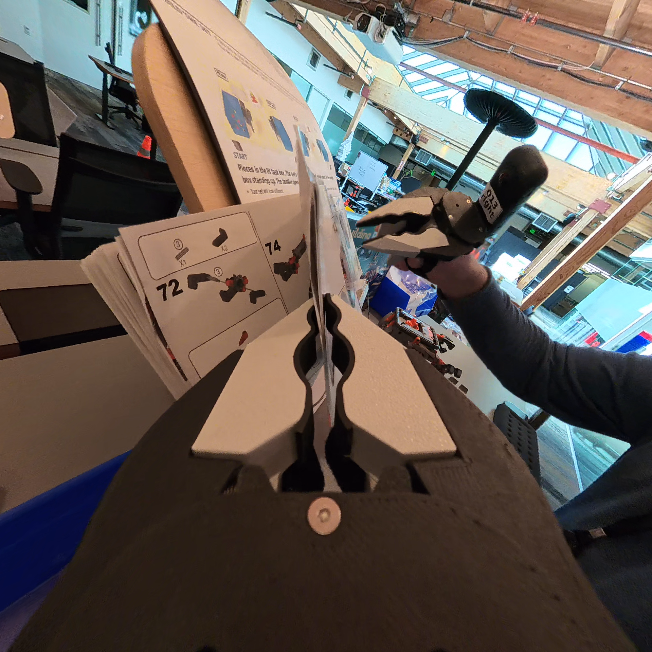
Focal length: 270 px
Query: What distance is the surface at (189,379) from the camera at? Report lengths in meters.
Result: 0.123 m
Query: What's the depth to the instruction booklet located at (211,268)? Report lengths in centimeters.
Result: 13.2 cm
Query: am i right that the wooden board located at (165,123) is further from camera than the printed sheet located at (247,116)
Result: no
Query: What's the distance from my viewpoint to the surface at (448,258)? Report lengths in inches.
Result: 12.6 in
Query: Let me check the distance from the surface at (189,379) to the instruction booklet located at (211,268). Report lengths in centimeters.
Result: 5.3 cm
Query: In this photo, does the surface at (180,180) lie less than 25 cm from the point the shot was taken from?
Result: yes
